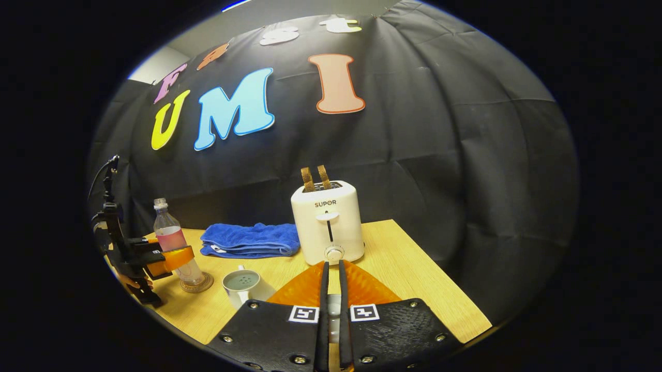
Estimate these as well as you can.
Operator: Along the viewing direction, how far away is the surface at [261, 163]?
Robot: Its depth is about 48.6 cm.
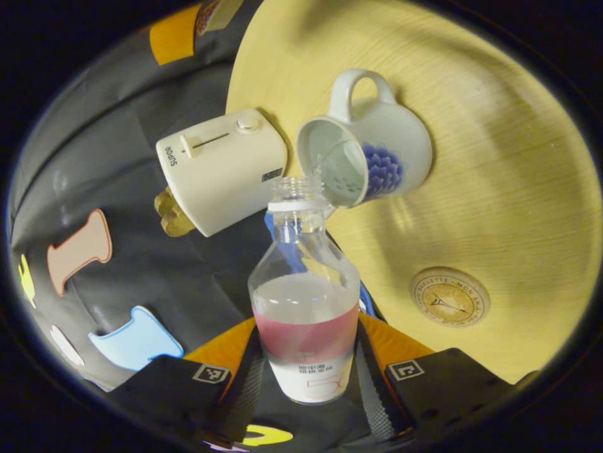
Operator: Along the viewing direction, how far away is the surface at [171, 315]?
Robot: Its depth is about 31.5 cm.
